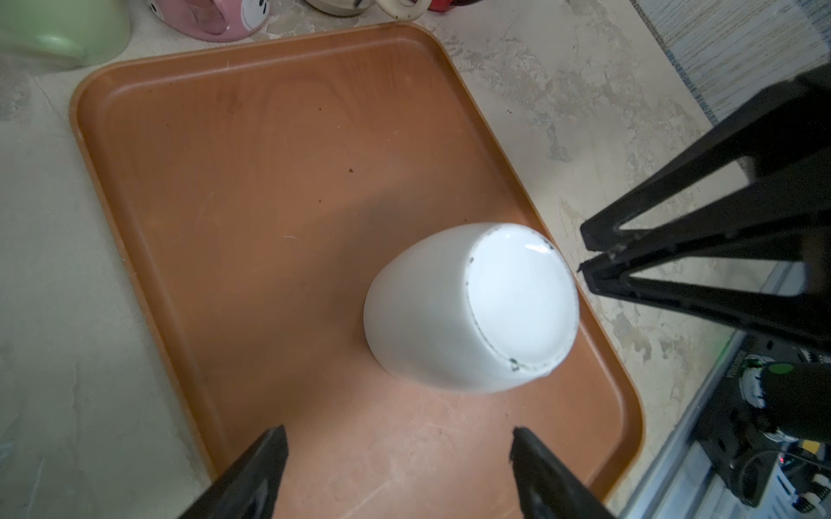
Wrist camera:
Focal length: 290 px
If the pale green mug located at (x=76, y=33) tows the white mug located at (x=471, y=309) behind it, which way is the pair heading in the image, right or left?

left

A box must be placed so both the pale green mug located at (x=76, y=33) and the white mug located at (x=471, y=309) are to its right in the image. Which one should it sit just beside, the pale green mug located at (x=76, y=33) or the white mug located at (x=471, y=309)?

the pale green mug

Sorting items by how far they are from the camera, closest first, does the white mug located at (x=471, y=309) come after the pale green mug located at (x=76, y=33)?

no

